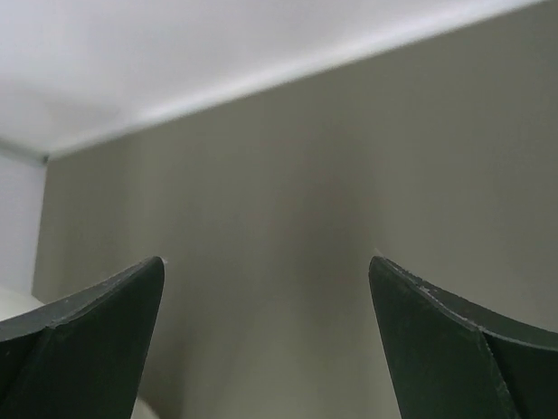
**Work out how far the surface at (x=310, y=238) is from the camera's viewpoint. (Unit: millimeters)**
539 mm

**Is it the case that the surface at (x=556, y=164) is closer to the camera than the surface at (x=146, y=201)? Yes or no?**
yes

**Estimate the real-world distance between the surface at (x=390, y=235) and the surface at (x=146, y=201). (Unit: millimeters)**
470 mm

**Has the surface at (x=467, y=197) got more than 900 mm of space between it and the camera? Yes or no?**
no

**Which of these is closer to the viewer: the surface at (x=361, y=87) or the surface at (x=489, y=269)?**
the surface at (x=489, y=269)

